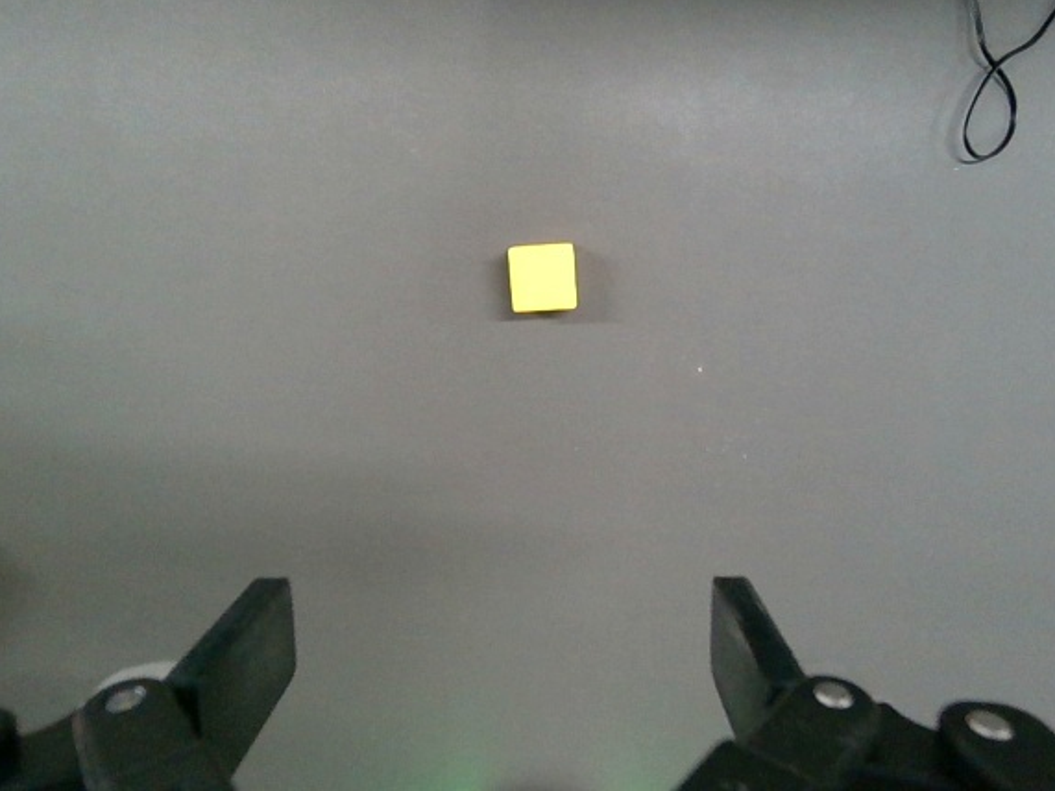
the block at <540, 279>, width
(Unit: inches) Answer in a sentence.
The real-world width of the block at <540, 279> is close to 2.0 inches.
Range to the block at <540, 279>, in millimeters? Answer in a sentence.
Along the camera's viewing axis, the block at <540, 279> is 548 millimeters out.
